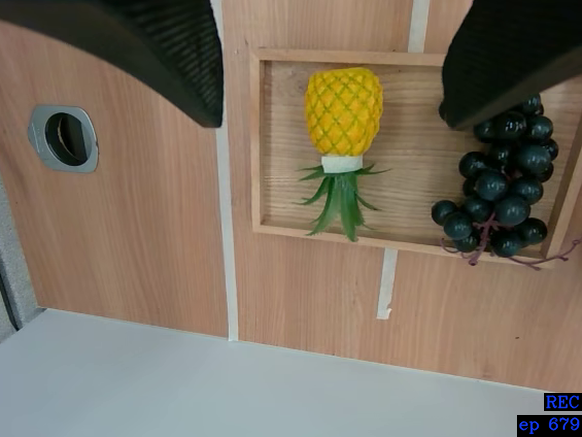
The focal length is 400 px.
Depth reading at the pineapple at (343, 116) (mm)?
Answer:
280
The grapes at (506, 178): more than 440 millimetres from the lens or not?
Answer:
no
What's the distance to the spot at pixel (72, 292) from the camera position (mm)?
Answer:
493
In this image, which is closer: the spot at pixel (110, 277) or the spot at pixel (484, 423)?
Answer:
spot at pixel (484, 423)
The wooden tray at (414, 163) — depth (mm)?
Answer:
337
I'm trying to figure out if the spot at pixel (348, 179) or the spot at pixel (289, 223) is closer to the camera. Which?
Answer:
spot at pixel (348, 179)
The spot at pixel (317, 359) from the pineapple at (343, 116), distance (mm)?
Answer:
277
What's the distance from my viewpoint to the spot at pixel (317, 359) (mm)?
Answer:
439
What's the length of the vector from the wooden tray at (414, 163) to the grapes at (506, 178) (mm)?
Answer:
76
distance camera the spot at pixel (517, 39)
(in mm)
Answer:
81
